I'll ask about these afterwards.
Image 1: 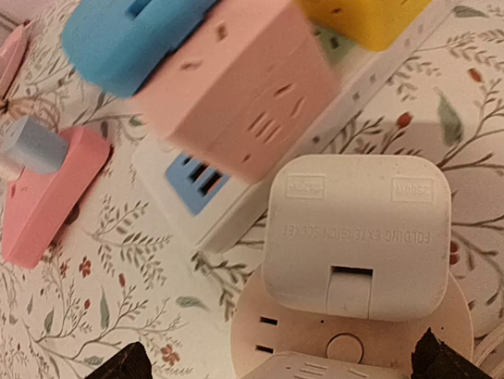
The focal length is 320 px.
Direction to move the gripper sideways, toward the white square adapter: right.
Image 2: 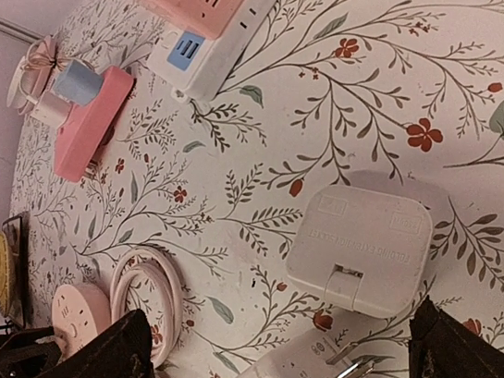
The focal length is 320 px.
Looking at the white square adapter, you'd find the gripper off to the left in this shot.
